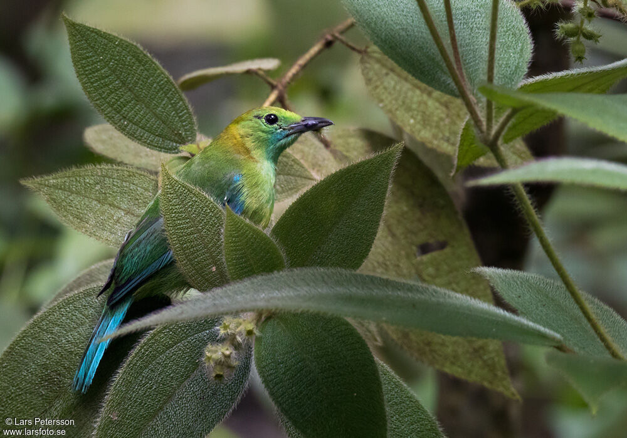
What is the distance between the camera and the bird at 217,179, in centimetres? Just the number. 40.7
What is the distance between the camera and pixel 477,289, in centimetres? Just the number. 39.0
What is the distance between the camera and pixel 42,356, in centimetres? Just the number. 32.8
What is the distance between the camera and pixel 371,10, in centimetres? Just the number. 32.2
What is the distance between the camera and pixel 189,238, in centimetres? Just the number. 29.6
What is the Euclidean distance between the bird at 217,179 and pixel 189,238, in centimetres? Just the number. 11.3
